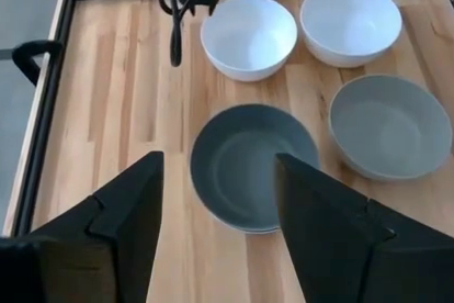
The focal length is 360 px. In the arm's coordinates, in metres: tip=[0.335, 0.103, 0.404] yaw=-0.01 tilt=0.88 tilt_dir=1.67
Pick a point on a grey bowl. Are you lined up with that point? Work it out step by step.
Grey bowl: at (251, 132)
Going straight down, the gripper lands at: (243, 281)
Error right in the picture ≈ 0.025 m
Error up in the picture ≈ 0.187 m
Picture right, in the arm's axes = (cos(yaw), sin(yaw)) = (cos(-0.01), sin(-0.01)) = (1.000, -0.010)
Picture up, in the arm's axes = (-sin(yaw), cos(yaw)) = (0.010, 1.000)
Move = error right × picture right + error up × picture up = 0.025 × (1.000, -0.010) + 0.187 × (0.010, 1.000) = (0.027, 0.187) m
Target = tip + move = (0.335, 0.103) + (0.027, 0.187) = (0.362, 0.290) m
Distance to move = √(0.027² + 0.187²) = 0.189 m
Lined up (within 0.02 m)? 0.189 ≥ 0.02, so no
